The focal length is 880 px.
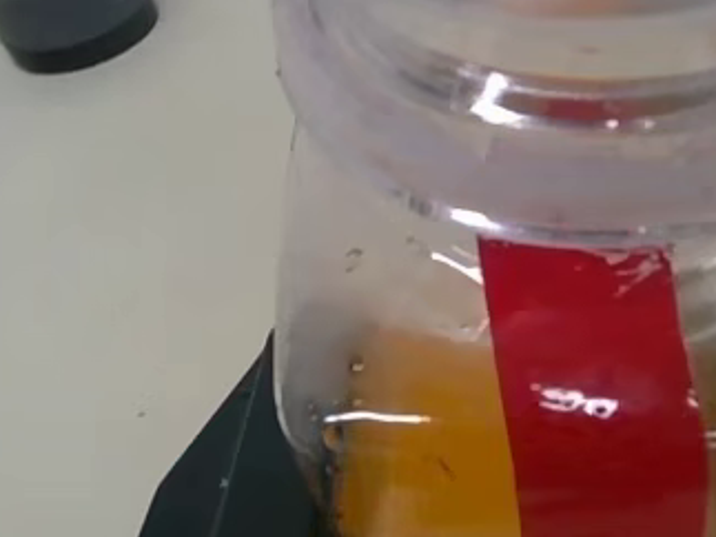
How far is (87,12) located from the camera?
13.79 inches

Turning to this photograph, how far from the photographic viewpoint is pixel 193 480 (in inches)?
2.69

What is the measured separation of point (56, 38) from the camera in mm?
357

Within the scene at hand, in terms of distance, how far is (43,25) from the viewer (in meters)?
0.355

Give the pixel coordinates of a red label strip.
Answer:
(595, 467)
